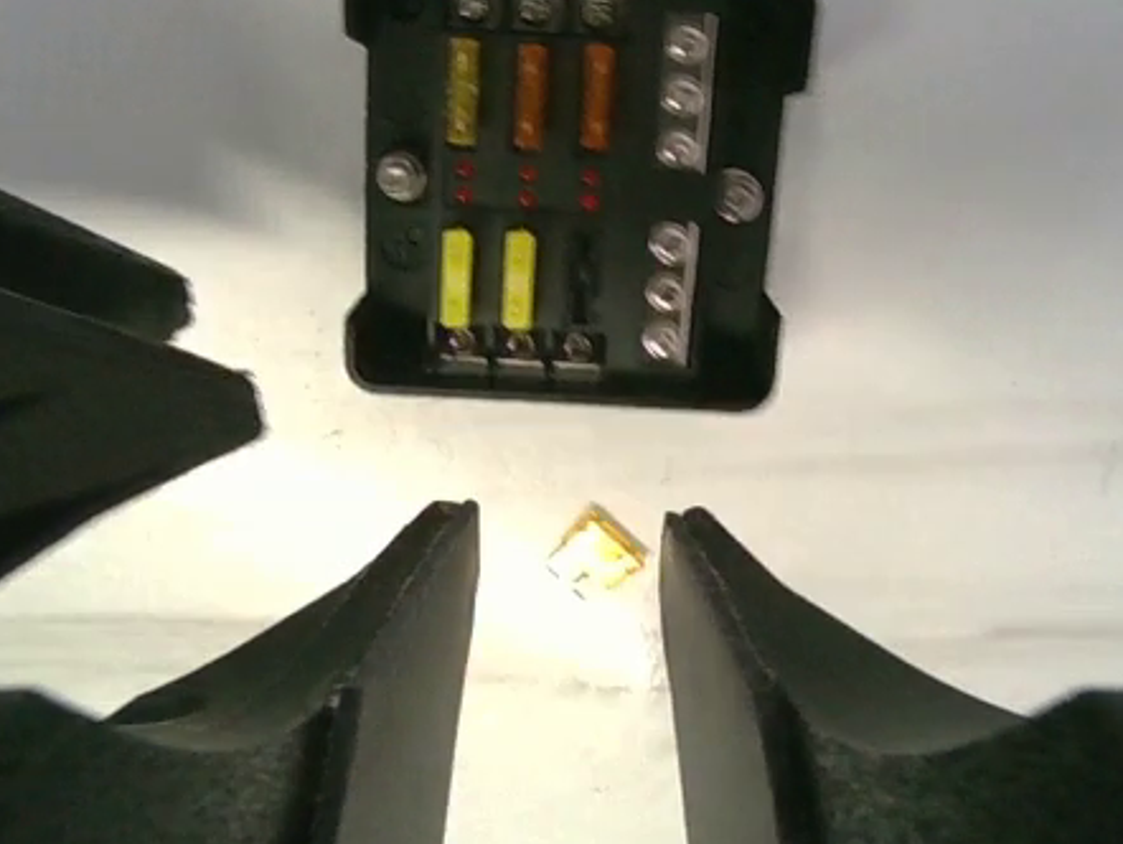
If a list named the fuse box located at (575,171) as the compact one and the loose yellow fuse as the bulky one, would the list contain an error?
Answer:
yes
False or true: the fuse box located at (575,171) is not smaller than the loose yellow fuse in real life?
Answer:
true
